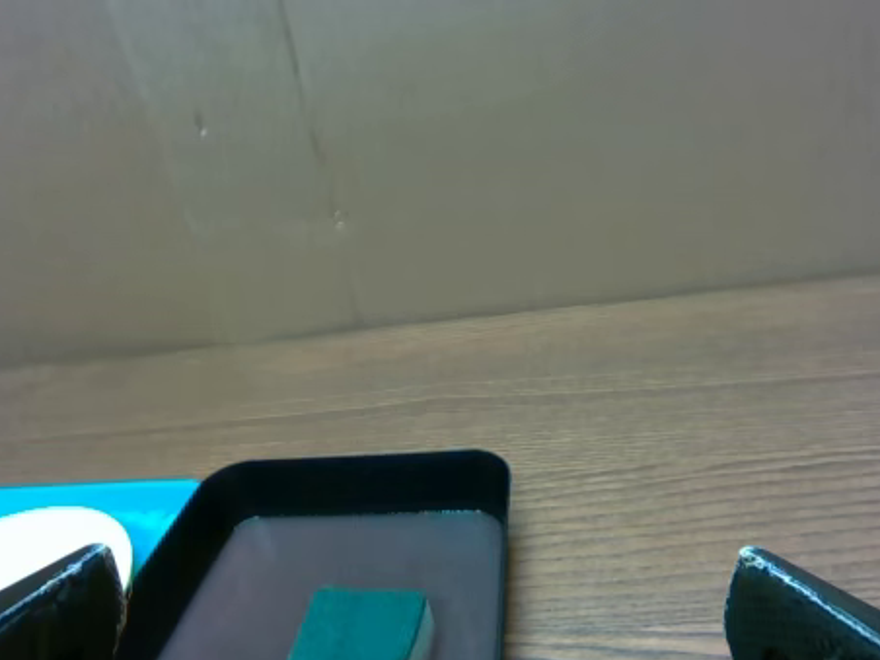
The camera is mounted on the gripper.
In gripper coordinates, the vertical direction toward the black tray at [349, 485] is down.
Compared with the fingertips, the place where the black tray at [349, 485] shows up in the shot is higher.
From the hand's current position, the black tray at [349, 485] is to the left.
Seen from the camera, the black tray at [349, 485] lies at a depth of 38.3 cm.
